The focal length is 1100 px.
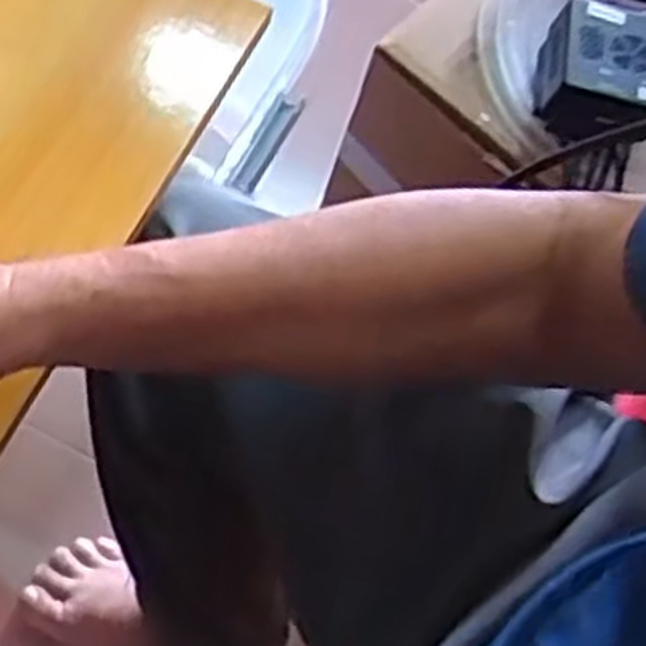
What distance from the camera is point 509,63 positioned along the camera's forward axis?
76.5 cm

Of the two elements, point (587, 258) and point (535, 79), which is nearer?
point (587, 258)

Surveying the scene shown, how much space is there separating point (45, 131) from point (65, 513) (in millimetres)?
499

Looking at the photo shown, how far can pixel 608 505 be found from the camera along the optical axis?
53.9 centimetres

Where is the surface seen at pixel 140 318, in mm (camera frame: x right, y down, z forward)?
(-71, -2, 423)

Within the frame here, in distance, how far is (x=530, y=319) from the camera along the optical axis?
1.441ft

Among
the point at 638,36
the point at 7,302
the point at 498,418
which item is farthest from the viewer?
the point at 638,36

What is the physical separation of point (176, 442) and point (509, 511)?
7.22 inches

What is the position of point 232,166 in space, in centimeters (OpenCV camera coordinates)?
(-6.9, -11.9, 82.9)

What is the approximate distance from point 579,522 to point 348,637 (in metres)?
0.15

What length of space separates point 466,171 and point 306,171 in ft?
0.97

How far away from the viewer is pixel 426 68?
76.7cm

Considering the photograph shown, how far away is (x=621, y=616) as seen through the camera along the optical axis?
437mm

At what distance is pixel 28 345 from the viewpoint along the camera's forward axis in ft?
1.35

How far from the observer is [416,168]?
801mm

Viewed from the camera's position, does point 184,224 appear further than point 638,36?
No

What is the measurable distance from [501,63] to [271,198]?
33.4 centimetres

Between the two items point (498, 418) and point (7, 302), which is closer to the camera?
point (7, 302)

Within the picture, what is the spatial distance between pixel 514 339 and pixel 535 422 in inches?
4.19

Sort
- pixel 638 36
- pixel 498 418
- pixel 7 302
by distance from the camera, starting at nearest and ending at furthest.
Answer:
1. pixel 7 302
2. pixel 498 418
3. pixel 638 36

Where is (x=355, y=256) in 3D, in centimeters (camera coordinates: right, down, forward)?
(1.2, -2.6, 43.5)

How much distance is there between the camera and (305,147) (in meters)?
1.03

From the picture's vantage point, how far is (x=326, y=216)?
0.44 m
